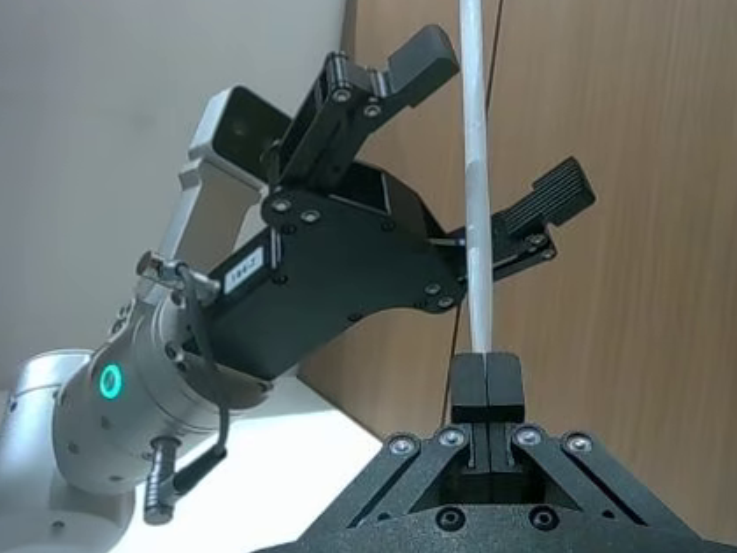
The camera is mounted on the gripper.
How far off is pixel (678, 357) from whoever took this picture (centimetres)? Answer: Approximately 50.5 centimetres.
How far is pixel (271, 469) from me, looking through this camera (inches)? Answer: The camera is 30.5 inches from pixel (271, 469).
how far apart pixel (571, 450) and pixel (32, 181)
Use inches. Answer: Approximately 34.1 inches.
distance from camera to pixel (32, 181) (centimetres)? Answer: About 87.2 centimetres.
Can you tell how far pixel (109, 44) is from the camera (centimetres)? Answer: That's 87.9 centimetres.
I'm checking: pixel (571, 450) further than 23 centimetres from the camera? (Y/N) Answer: N
